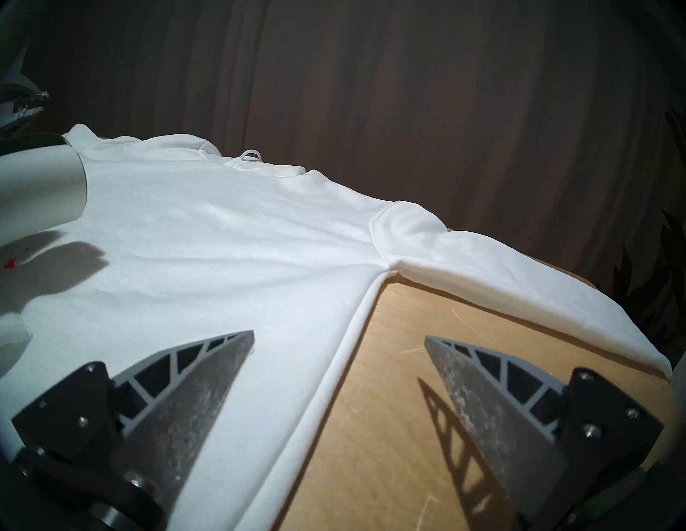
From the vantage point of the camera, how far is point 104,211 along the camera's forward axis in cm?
20.0

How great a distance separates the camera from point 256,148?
1.064 metres

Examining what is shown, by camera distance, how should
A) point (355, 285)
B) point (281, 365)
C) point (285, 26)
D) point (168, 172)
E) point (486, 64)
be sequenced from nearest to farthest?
point (281, 365), point (355, 285), point (168, 172), point (486, 64), point (285, 26)

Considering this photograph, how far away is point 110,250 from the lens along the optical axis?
15.6 centimetres

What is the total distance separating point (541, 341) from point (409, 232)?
179 millimetres

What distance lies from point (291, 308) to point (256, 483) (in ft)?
0.278

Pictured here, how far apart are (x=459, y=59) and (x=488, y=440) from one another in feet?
3.474

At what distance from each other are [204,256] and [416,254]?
19.0cm

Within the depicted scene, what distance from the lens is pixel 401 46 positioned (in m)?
0.793

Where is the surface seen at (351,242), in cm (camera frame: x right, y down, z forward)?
(1.2, -2.0, 24.3)

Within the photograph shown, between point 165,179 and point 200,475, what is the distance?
333 millimetres

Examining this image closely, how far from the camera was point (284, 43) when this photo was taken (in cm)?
87.8

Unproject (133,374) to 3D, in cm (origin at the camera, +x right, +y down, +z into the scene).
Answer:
(-5.6, 3.0, 6.2)

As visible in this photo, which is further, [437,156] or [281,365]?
[437,156]

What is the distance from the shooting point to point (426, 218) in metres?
0.348

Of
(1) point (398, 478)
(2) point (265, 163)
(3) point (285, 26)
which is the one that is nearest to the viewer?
(1) point (398, 478)

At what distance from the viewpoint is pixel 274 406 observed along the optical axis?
9.7 cm

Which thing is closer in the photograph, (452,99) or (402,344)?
(402,344)

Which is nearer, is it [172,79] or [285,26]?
[285,26]

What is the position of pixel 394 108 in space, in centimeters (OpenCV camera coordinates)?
(19.7, -54.9, 87.9)

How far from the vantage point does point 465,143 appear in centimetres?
84.5

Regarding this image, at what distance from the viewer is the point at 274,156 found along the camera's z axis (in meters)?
1.065

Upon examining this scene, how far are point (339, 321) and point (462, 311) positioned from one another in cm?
10.9
